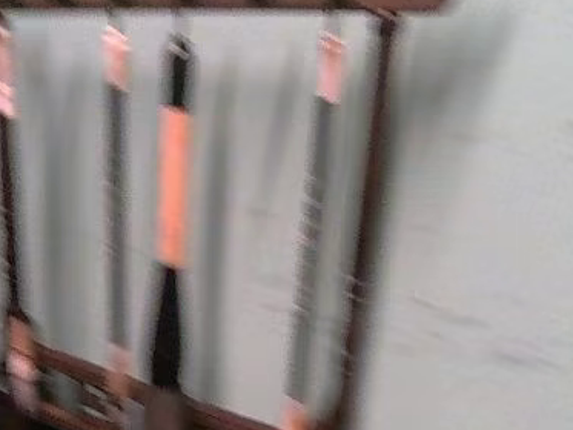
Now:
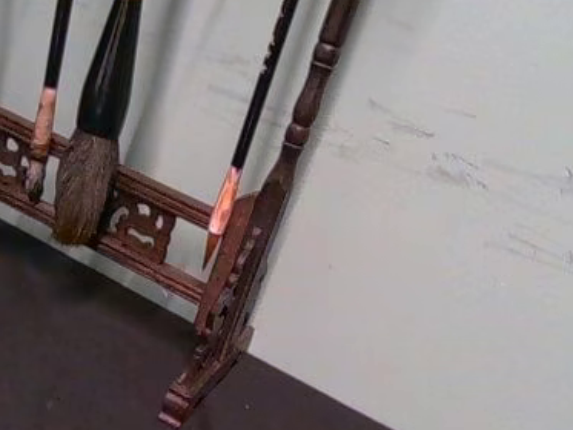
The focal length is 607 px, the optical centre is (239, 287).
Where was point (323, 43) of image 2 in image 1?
[345, 275]
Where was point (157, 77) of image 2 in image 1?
[213, 304]
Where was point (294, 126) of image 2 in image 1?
[341, 353]
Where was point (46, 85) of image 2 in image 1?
[113, 344]
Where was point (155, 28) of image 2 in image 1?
[203, 263]
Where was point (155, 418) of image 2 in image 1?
out of view
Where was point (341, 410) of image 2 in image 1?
out of view
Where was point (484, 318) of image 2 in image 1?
out of view
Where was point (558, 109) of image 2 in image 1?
out of view
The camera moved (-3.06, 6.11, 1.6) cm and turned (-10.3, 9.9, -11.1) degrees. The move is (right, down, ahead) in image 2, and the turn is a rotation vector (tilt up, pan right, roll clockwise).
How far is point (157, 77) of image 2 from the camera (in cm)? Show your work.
Same point in image 1: (213, 304)
Lens distortion: small
Without the rotation = (213, 304) rotated by (10.3, -9.9, 11.1) degrees = (113, 178)
Parallax in y = 178 - 77 = 101 px
Pixels from centre = 178 - 287 = -109 px
Depth = (focal length * move down - pixels from centre * move ahead) / parallax = (607 * 6.11 - (-109) * 1.6) / 101 = (3708.77 - (-174.4)) / 101 = 3883.17 / 101 = 38.4 cm
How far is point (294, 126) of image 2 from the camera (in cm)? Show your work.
Same point in image 1: (341, 353)
Lens distortion: small
Without the rotation = (341, 353) rotated by (10.3, -9.9, 11.1) degrees = (231, 252)
Parallax in y = 252 - 126 = 126 px
Pixels from centre = 252 - 287 = -35 px
Depth = (focal length * move down - pixels from centre * move ahead) / parallax = (607 * 6.11 - (-35) * 1.6) / 126 = (3708.77 - (-56)) / 126 = 3764.77 / 126 = 29.9 cm
